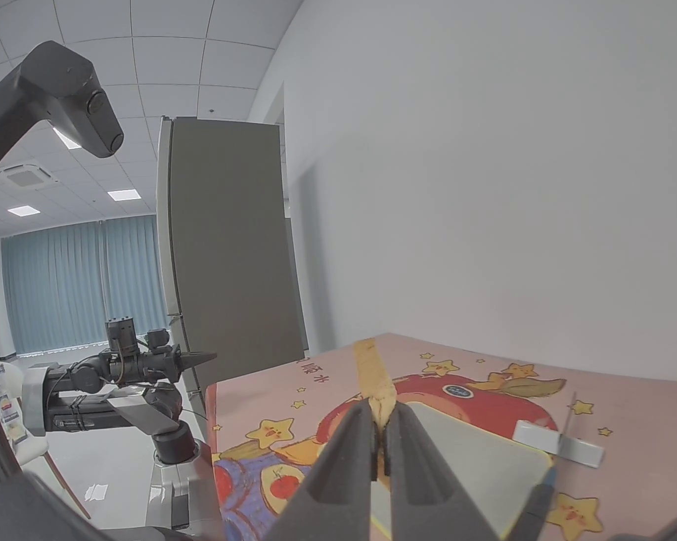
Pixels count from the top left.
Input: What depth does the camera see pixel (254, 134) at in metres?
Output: 1.041
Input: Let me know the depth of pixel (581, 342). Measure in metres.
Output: 0.337
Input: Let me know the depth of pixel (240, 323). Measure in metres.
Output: 0.999
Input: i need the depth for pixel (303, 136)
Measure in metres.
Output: 1.349
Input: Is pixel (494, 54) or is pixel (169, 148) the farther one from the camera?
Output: pixel (169, 148)
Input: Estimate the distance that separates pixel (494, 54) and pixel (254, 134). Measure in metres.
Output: 0.962
